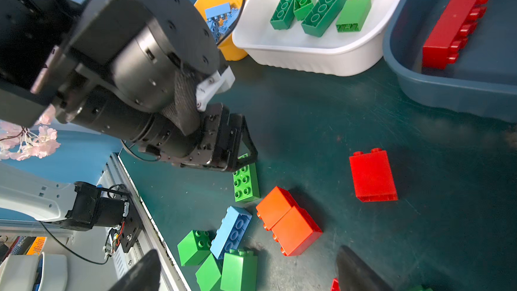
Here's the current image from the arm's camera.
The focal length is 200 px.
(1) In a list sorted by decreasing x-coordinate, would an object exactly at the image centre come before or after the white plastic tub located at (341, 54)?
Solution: after
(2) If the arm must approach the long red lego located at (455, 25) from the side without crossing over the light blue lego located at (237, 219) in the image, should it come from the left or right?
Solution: right
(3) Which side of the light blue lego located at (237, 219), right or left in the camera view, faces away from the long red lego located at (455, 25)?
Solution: left
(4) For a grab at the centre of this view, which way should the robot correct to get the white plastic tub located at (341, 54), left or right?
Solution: right
